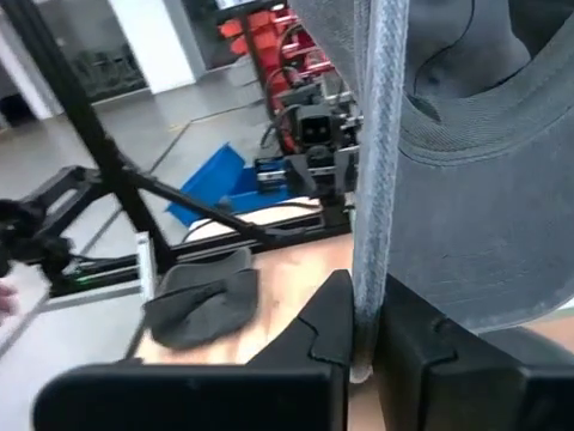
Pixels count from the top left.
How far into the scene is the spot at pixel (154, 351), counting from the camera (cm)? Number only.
64.6
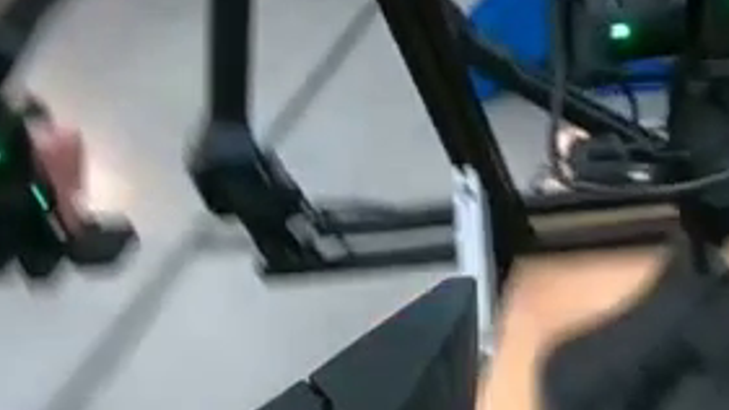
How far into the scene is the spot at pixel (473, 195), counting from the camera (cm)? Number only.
71.8
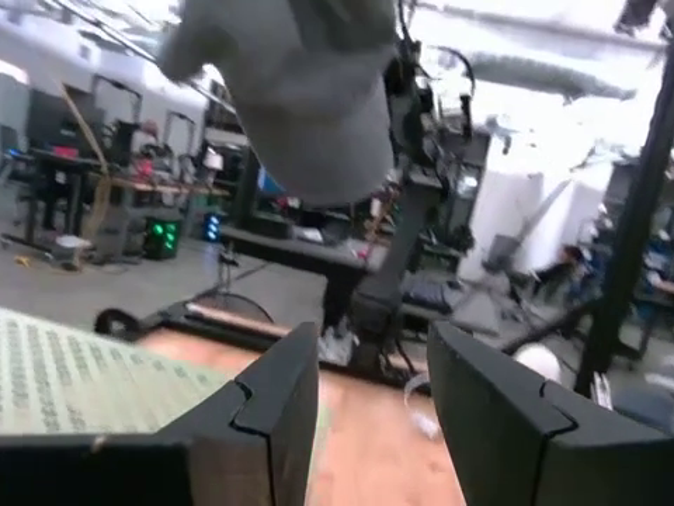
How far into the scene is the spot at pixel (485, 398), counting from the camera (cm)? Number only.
7.6
